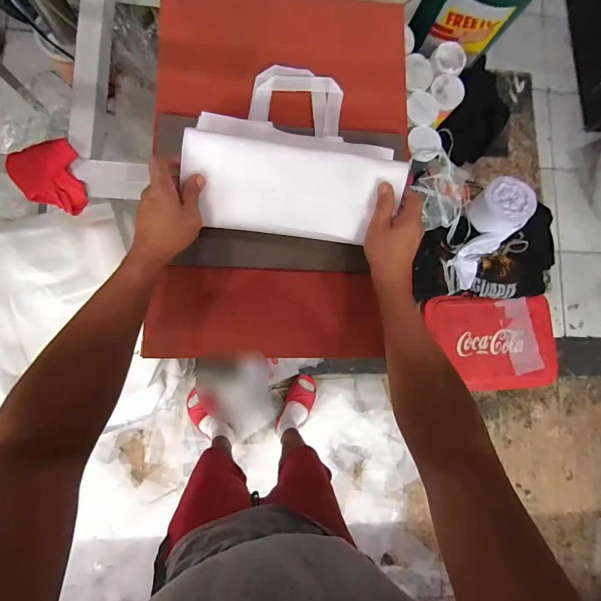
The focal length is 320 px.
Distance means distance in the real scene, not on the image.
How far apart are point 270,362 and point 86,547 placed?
3.599 feet

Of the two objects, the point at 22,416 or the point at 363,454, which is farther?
the point at 363,454

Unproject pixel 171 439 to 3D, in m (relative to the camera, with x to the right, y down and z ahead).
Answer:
(-0.521, 0.557, 1.290)

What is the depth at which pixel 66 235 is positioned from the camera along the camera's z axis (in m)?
0.669

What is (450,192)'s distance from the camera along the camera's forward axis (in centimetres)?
90.9

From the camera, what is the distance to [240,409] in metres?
1.326

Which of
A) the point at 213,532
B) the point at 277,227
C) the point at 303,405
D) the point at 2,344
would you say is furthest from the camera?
the point at 303,405

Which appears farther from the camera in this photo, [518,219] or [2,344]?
[518,219]

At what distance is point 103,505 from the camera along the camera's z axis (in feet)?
3.987

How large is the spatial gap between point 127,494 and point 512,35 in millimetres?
2800

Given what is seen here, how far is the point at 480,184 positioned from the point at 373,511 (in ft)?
4.372

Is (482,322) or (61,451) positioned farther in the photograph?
(482,322)

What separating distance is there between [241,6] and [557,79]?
1763 mm

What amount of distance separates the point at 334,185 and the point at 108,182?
0.436 metres

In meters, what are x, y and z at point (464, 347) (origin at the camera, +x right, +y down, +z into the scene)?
(0.533, 0.152, 1.034)

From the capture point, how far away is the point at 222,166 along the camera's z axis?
42.8 cm

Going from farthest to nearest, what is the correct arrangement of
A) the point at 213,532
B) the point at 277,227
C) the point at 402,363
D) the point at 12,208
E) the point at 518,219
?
the point at 12,208 > the point at 518,219 > the point at 213,532 > the point at 277,227 > the point at 402,363

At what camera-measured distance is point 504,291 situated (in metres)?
1.000

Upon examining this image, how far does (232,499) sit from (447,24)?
1651 mm

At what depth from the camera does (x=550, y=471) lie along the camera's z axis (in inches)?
57.96

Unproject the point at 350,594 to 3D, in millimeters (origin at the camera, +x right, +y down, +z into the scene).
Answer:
(46, 273, 297)

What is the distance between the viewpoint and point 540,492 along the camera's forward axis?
1430 millimetres

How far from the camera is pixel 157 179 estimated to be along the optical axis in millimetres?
381
